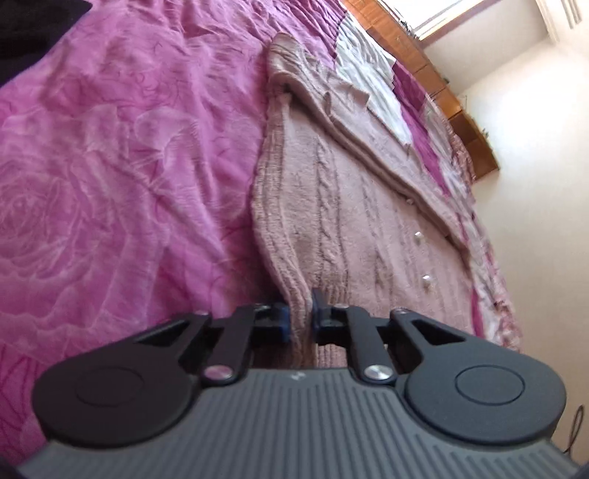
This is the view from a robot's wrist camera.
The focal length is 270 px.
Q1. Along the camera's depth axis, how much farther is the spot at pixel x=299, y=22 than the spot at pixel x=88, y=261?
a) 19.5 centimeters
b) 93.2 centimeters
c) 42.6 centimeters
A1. c) 42.6 centimeters

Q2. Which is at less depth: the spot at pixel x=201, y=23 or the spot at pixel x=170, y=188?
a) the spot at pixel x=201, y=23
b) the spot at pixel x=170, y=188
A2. b) the spot at pixel x=170, y=188

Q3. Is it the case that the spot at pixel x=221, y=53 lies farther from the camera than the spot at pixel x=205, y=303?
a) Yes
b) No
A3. a) Yes

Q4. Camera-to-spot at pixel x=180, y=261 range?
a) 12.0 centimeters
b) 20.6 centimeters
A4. a) 12.0 centimeters

